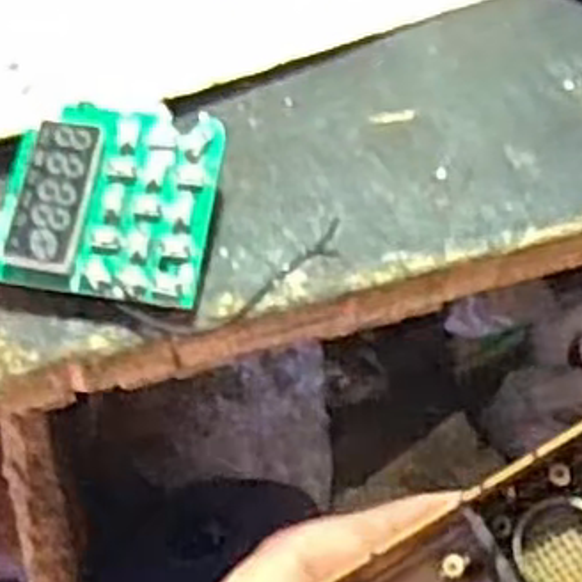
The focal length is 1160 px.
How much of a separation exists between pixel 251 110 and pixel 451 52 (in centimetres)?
5.0

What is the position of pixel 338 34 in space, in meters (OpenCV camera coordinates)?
(0.012, -0.062, 0.280)

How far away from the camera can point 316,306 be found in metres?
0.247

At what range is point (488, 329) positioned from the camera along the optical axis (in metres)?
0.387

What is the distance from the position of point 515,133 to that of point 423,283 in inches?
1.68

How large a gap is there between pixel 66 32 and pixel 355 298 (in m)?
0.101

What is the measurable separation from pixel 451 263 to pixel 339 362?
133 millimetres

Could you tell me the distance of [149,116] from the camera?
251 millimetres

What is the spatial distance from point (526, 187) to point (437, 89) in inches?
1.28

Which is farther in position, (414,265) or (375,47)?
(375,47)

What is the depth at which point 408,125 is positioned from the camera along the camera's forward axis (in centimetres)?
26.8

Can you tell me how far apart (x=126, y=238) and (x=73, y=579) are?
0.360 feet

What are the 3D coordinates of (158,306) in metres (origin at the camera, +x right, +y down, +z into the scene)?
(-0.027, 0.003, 0.238)

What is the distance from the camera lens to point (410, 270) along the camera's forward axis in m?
0.249

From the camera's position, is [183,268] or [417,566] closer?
[183,268]

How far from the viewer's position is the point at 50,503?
0.313 meters

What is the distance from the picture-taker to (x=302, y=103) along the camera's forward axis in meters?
0.271

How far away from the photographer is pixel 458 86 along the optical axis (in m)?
0.274

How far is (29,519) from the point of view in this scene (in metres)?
0.310

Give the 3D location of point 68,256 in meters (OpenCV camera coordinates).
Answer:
(-0.046, -0.007, 0.238)

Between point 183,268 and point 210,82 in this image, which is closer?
point 183,268
